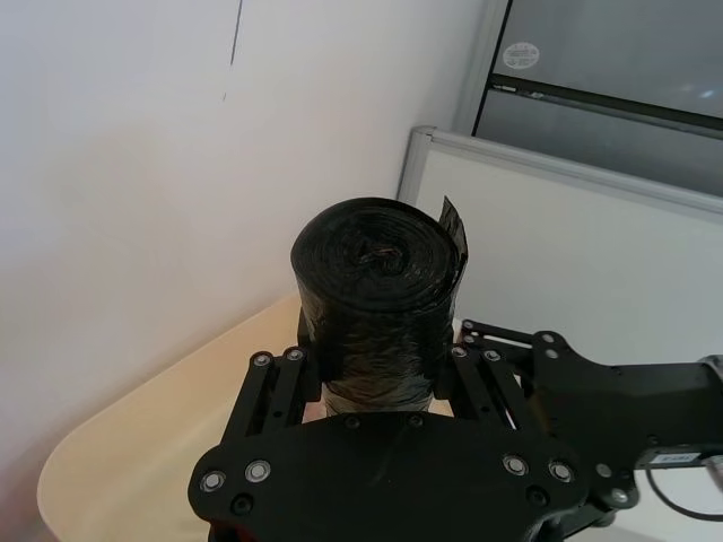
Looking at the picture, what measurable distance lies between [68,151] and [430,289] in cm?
21.6

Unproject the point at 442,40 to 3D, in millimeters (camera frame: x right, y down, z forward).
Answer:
(120, -342, 650)

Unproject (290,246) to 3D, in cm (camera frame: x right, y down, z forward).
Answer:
(-7.5, -2.8, 47.8)

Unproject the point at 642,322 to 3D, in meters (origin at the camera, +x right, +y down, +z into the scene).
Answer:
(0.452, 0.080, 0.707)

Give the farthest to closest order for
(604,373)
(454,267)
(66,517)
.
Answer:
1. (66,517)
2. (604,373)
3. (454,267)

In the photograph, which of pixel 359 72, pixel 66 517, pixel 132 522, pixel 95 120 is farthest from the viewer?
pixel 359 72

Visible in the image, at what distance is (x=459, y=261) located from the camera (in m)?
0.128

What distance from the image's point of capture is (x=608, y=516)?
162 millimetres

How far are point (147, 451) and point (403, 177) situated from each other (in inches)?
21.90

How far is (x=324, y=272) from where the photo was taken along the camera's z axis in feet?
0.420

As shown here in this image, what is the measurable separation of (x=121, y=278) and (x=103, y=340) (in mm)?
46

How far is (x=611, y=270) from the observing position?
0.696m

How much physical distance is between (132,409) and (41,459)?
2.36 inches

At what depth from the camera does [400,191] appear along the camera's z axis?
76.1 centimetres

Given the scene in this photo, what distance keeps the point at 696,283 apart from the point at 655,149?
311 mm

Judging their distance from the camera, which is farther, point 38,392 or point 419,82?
point 419,82

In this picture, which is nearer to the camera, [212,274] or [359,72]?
[212,274]

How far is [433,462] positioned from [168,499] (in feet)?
1.042

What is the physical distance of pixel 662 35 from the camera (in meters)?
0.771

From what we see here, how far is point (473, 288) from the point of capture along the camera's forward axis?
784 mm

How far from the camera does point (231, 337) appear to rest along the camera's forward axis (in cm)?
41.1

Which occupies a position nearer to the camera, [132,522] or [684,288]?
[132,522]

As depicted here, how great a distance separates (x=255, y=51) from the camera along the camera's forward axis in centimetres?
31.9
